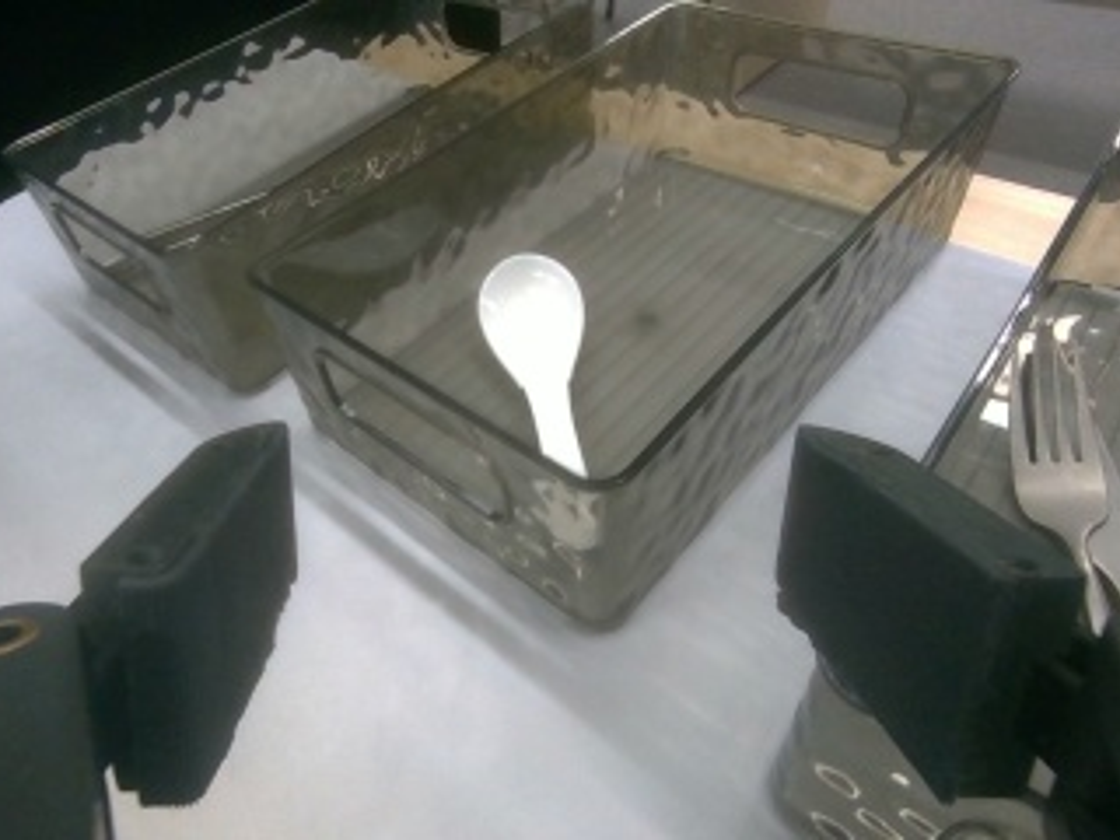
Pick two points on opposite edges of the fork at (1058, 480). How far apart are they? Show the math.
Real size ≈ 2.9 cm
Endpoints: (1015, 488), (1105, 473)
Size in pixels = √((1105 - 1015)² + (488 - 473)²) = 91 px
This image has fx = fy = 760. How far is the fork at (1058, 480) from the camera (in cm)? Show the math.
Depth = focal length · real size / size in pixels = 760 · 2.9 / 91 = 24.2 cm
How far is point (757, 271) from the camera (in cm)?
33.6
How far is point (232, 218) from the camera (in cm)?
27.9
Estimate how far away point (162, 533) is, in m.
0.070
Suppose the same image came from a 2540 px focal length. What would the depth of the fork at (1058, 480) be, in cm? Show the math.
Depth = focal length · real size / size in pixels = 2540 · 2.9 / 91 = 80.9 cm
